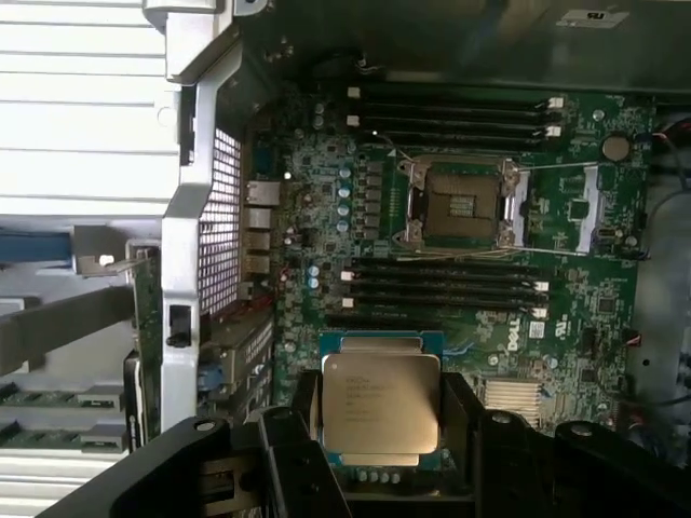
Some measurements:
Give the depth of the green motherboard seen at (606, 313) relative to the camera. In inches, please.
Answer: 13.4
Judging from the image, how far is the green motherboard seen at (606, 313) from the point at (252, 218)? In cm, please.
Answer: 29.1
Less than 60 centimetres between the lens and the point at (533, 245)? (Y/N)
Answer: Y
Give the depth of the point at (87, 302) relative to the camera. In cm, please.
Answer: 31.8
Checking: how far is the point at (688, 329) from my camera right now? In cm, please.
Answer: 34.2
